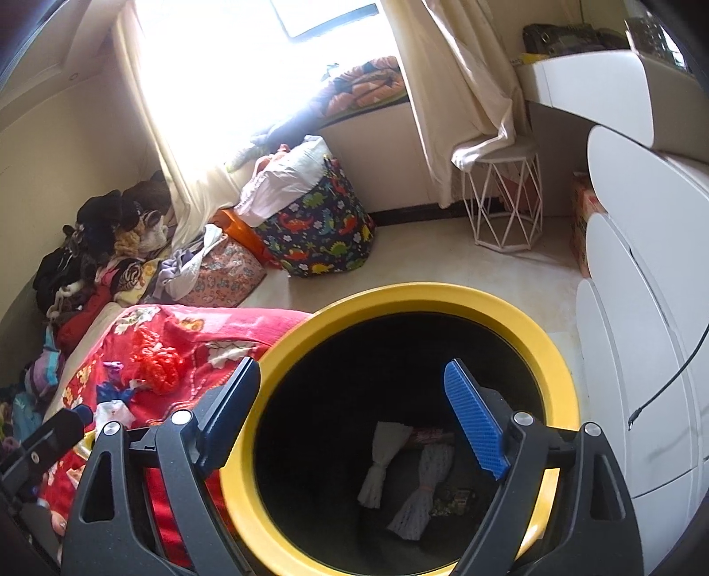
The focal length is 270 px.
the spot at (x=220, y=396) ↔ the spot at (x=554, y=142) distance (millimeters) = 1322
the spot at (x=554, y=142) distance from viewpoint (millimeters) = 780
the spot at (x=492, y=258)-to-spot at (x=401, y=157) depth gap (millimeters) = 194
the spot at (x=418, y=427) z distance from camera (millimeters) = 345
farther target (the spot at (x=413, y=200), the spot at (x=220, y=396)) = spot at (x=413, y=200)
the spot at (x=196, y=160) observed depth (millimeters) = 1430
